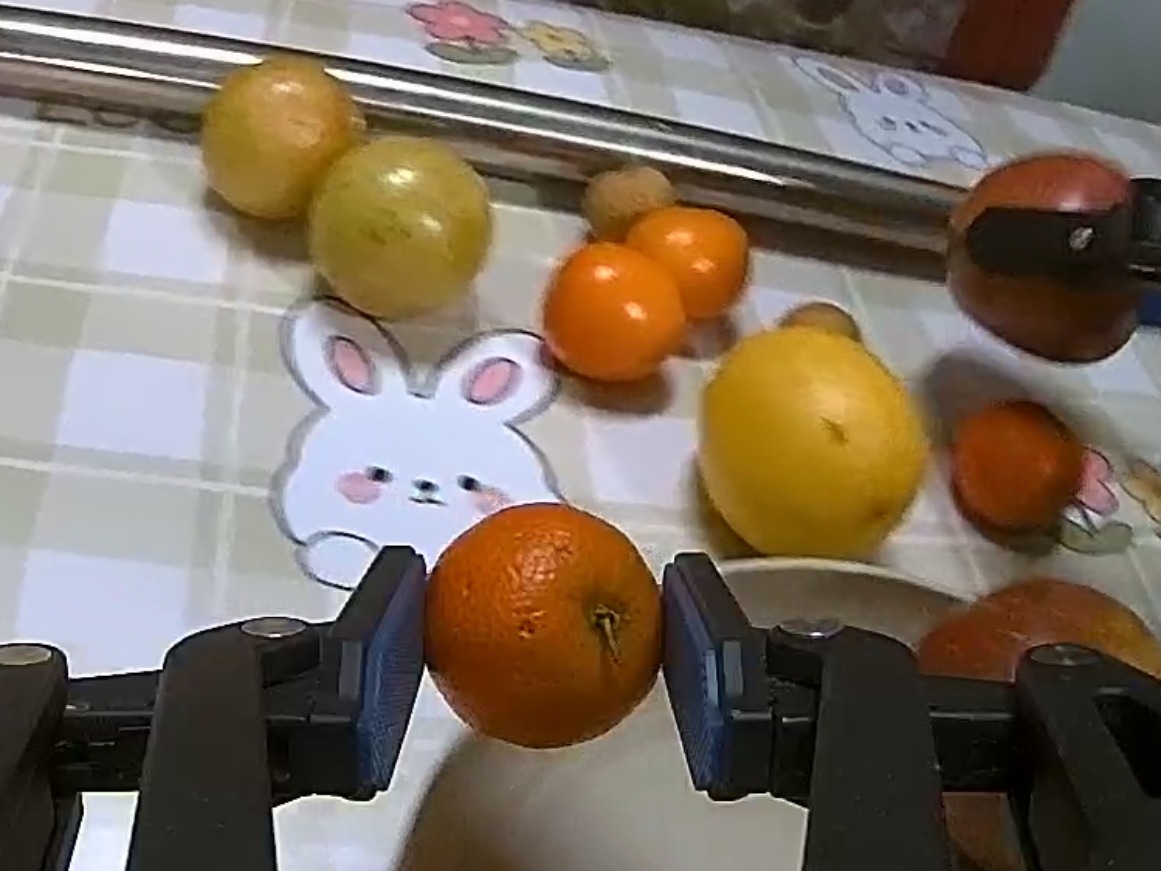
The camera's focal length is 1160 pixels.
Say whether the lemon near (x=809, y=440) appears up or down from the white plate near (x=809, y=581) in the image.
up
In the photo, compared with the white plate near (x=809, y=581), is the long metal pole near (x=96, y=68) down or up?
up
In this photo, with respect to the lemon near (x=809, y=440), does the long metal pole near (x=96, y=68) appear left or right?
left
Does the width of the lemon near (x=809, y=440) fall short of 5.1 inches?
Yes
Moving the white plate near (x=809, y=581) horizontally to reach the long metal pole near (x=96, y=68): right or left?
left
